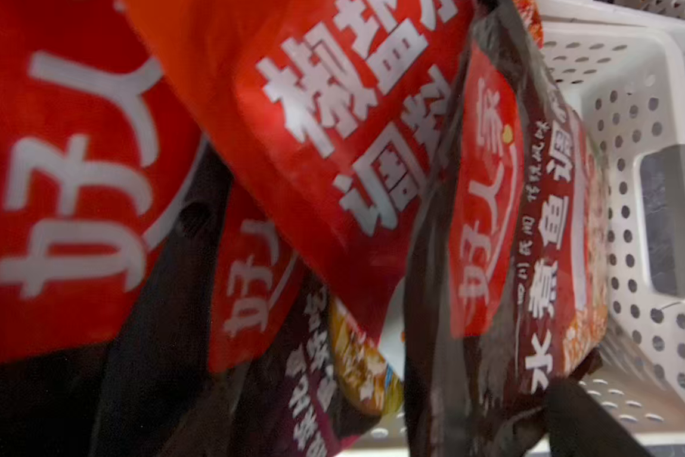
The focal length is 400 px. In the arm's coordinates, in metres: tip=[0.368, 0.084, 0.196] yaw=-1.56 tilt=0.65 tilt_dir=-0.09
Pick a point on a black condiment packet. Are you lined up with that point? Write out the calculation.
Black condiment packet: pixel (491, 260)
Going straight down, the gripper lands at: (369, 344)
Offset right in the picture: about 0.044 m
Offset up in the picture: about 0.032 m
Picture right, in the arm's axes = (cos(yaw), sin(yaw)) = (cos(-1.56), sin(-1.56)) = (0.011, -1.000)
Picture up, in the arm's axes = (-sin(yaw), cos(yaw)) = (1.000, 0.011)
Move = offset right * picture right + offset up * picture up = 0.044 * (0.011, -1.000) + 0.032 * (1.000, 0.011) = (0.032, -0.044) m
Goal = tip + move = (0.368, 0.084) + (0.032, -0.044) = (0.400, 0.040) m
Length of the move = sqrt(0.032^2 + (-0.044)^2) = 0.054 m
Lined up (within 0.02 m)? 0.054 >= 0.02, so no
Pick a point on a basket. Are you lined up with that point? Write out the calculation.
Basket: pixel (639, 173)
Going straight down, the gripper lands at: (369, 344)
Offset right in the picture: about 0.178 m
Offset up in the picture: about 0.084 m
Picture right, in the arm's axes = (cos(yaw), sin(yaw)) = (cos(-1.56), sin(-1.56)) = (0.011, -1.000)
Picture up, in the arm's axes = (-sin(yaw), cos(yaw)) = (1.000, 0.011)
Move = offset right * picture right + offset up * picture up = 0.178 * (0.011, -1.000) + 0.084 * (1.000, 0.011) = (0.086, -0.177) m
Goal = tip + move = (0.368, 0.084) + (0.086, -0.177) = (0.454, -0.093) m
Length of the move = sqrt(0.086^2 + (-0.177)^2) = 0.197 m
Lined up (within 0.02 m)? 0.197 >= 0.02, so no
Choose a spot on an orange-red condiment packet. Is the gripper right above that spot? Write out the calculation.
Orange-red condiment packet: pixel (311, 42)
Going straight down, the gripper lands at: (369, 344)
Offset right in the picture: about -0.020 m
Offset up in the picture: about 0.085 m
Picture right, in the arm's axes = (cos(yaw), sin(yaw)) = (cos(-1.56), sin(-1.56)) = (0.011, -1.000)
Picture up, in the arm's axes = (-sin(yaw), cos(yaw)) = (1.000, 0.011)
Move = offset right * picture right + offset up * picture up = -0.020 * (0.011, -1.000) + 0.085 * (1.000, 0.011) = (0.085, 0.021) m
Goal = tip + move = (0.368, 0.084) + (0.085, 0.021) = (0.453, 0.105) m
Length of the move = sqrt(0.085^2 + 0.021^2) = 0.088 m
Lined up (within 0.02 m)? 0.088 >= 0.02, so no
